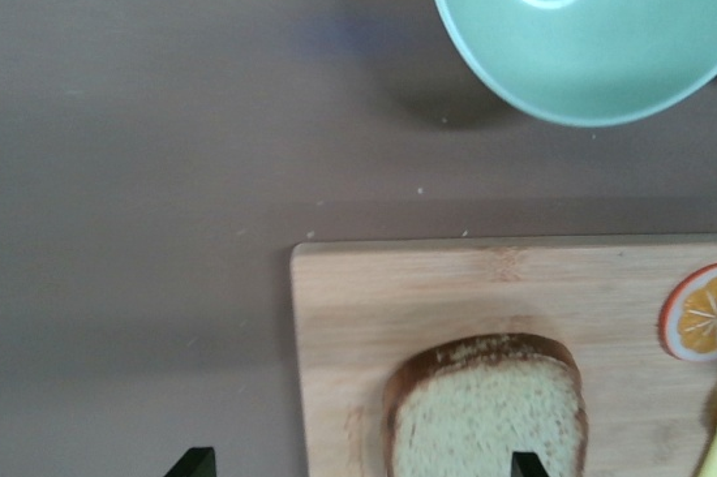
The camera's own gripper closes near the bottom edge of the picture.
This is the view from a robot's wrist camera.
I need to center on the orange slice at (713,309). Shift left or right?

right

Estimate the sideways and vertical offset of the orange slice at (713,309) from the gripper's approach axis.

17.1 cm right, 3.4 cm up

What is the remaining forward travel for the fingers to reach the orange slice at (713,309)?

9.5 cm

